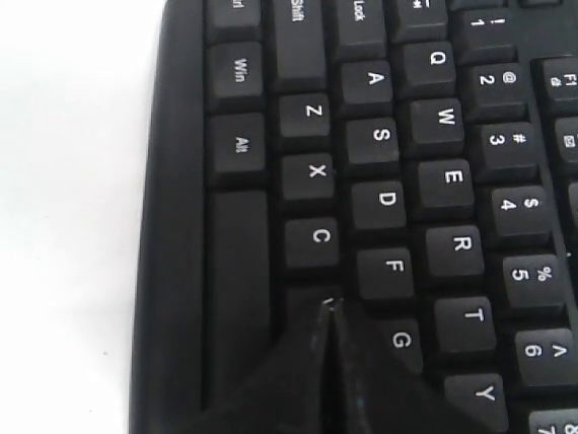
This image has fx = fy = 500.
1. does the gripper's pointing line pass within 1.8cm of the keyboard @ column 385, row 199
nope
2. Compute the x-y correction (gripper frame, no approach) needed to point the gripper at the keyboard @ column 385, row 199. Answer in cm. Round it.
right 2cm and up 3cm
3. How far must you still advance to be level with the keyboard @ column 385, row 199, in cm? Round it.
about 3cm
